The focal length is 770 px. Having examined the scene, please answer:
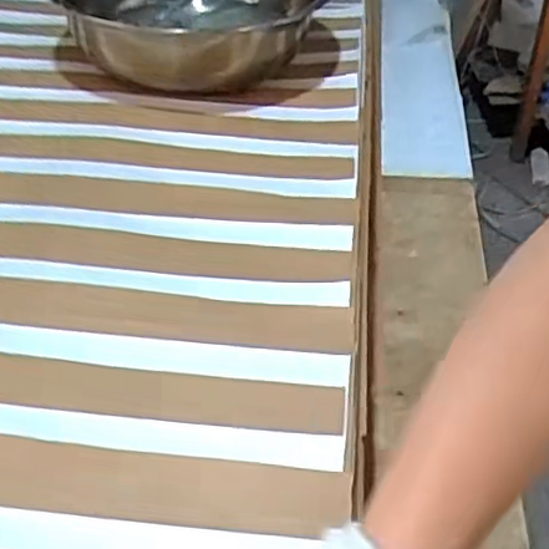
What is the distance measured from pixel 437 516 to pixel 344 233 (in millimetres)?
425

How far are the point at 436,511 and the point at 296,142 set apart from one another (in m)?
0.62

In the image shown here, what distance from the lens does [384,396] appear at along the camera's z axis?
0.81 m

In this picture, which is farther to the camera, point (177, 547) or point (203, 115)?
point (203, 115)

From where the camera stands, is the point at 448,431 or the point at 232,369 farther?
the point at 232,369

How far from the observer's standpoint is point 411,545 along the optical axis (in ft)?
1.14

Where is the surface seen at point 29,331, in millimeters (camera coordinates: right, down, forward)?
(-203, 47, 635)

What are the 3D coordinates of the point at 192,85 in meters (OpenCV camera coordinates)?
(-0.105, -0.243, 0.979)

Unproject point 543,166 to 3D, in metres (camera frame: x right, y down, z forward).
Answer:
(0.802, -0.323, 2.272)

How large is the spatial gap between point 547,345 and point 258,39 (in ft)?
2.26

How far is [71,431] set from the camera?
56.2 centimetres

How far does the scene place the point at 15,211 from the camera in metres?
0.77

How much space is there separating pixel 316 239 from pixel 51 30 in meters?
0.64

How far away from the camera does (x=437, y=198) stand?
1.10 metres

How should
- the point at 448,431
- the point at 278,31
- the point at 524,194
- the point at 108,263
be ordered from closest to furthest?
the point at 448,431 → the point at 108,263 → the point at 278,31 → the point at 524,194

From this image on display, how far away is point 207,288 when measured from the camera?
687 mm

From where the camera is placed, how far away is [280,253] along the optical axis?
2.451 feet

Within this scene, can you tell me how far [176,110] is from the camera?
966 millimetres

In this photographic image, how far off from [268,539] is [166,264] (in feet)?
1.04

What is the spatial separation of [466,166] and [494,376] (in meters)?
1.04

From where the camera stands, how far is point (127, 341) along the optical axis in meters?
0.63

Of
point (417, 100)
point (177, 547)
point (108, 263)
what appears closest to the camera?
point (177, 547)

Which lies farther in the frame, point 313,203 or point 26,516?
point 313,203
